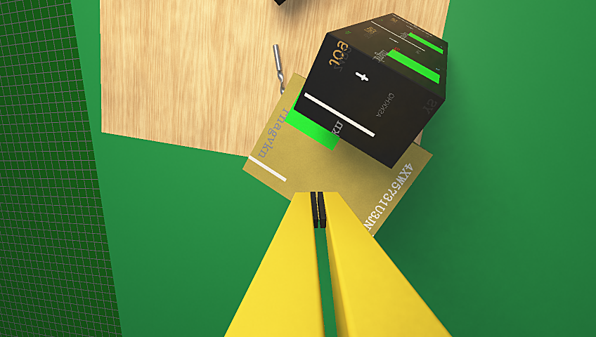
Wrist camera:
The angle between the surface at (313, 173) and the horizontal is 0°.
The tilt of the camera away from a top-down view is 17°.
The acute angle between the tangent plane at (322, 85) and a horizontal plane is 21°.
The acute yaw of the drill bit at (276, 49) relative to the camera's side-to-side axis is 80°.
